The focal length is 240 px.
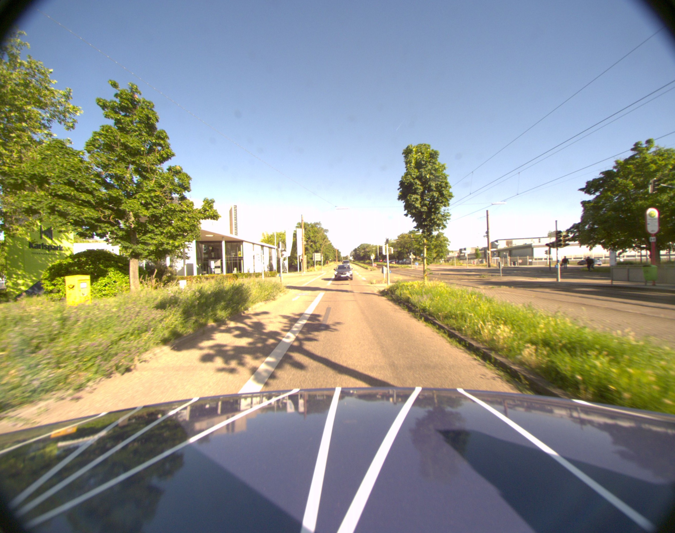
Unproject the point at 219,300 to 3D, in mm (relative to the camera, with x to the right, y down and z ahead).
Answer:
(-3694, 954, 7307)

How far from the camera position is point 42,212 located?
30.4ft

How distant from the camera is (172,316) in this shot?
16.6ft

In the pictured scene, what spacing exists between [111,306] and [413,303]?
28.3 feet

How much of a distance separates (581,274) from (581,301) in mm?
22025

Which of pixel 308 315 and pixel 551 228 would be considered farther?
pixel 551 228

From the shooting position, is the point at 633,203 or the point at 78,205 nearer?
the point at 78,205

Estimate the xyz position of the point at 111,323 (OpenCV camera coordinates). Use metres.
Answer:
(-3.93, 0.95, 4.09)

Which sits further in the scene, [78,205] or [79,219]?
[78,205]

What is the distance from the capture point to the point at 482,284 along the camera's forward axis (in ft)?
52.6

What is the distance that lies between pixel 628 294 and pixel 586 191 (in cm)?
2350

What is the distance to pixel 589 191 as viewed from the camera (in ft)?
84.0

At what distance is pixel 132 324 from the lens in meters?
4.38

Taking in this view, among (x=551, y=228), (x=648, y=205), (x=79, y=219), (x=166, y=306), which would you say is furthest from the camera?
(x=648, y=205)

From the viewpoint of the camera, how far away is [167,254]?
14014 mm

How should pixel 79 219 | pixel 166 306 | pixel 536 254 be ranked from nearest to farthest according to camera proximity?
pixel 166 306 → pixel 79 219 → pixel 536 254

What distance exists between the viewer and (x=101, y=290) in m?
13.4

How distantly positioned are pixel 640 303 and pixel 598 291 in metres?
3.68

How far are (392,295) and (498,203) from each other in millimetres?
25067

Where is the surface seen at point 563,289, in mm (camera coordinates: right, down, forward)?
(11516, 1050, 12136)

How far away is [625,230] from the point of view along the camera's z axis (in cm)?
2365

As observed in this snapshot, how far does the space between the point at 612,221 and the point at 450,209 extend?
83.1ft

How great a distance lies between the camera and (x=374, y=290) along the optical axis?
1573cm
